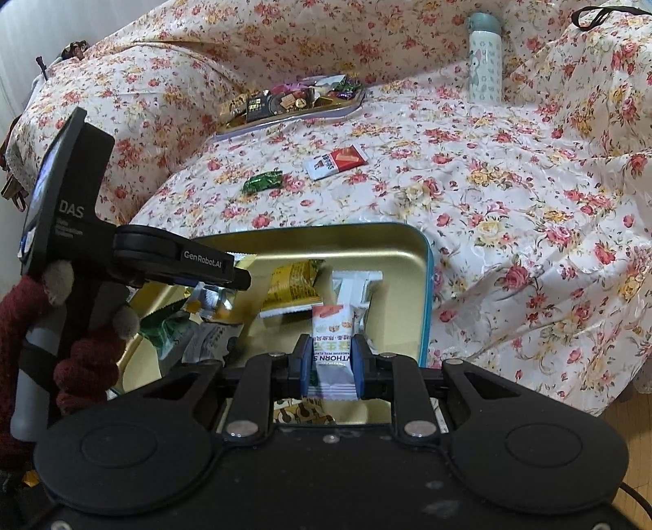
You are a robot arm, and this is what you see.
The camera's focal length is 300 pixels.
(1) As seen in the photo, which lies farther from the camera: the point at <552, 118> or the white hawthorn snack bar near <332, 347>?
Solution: the point at <552, 118>
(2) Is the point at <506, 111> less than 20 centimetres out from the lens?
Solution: nope
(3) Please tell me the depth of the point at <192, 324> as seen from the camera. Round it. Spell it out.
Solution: twenty-five centimetres
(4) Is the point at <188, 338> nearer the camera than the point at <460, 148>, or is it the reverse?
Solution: the point at <188, 338>
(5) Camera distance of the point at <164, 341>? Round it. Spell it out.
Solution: twenty-four centimetres
